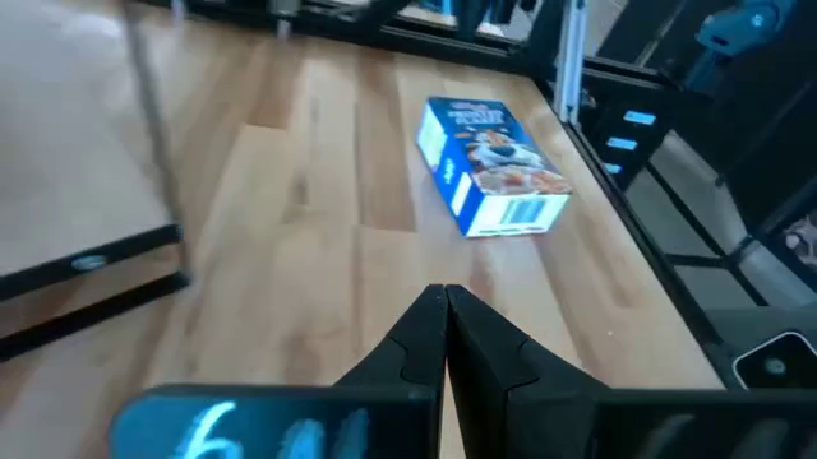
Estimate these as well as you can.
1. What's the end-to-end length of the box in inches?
5.3
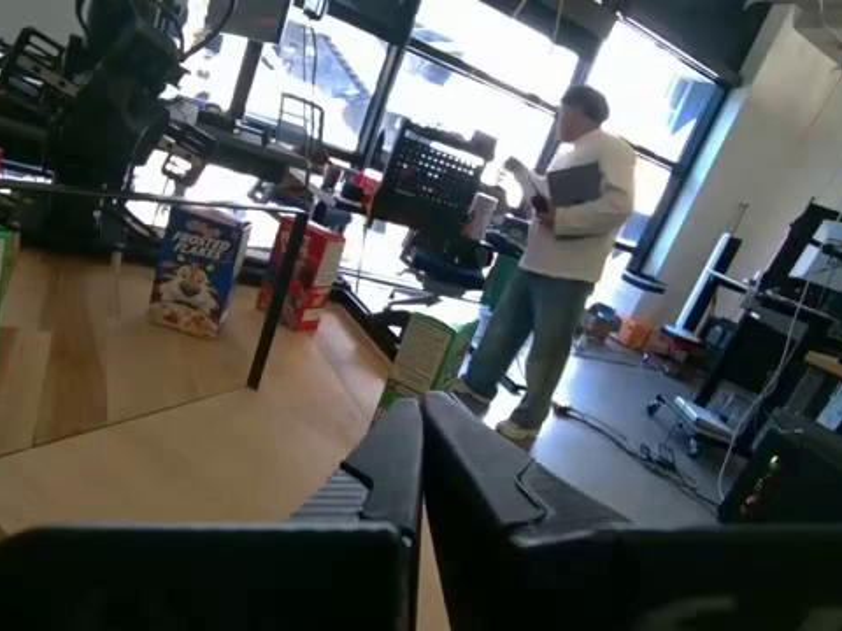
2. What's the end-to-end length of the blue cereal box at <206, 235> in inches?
5.0
